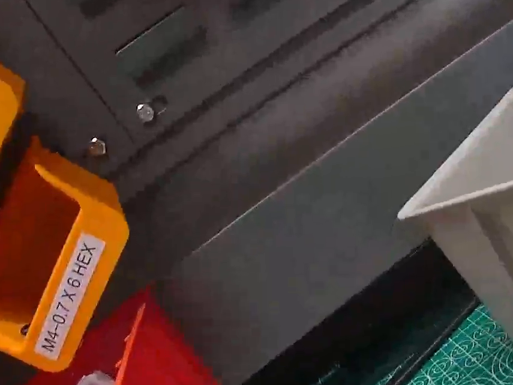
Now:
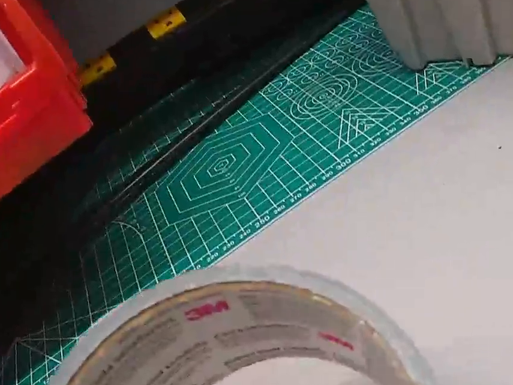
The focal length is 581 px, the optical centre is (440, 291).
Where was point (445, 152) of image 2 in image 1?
out of view
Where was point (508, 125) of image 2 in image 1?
out of view
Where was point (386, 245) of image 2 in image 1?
out of view
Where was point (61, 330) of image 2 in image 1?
out of view
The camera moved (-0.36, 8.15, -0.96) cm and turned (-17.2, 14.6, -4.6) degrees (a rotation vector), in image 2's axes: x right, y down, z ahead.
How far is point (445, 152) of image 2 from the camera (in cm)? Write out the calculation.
Match in image 1: out of view, so can't triangulate
Estimated depth ≈ 27.4 cm
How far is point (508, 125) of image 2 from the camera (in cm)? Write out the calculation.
Match in image 1: out of view, so can't triangulate
Estimated depth ≈ 27.0 cm
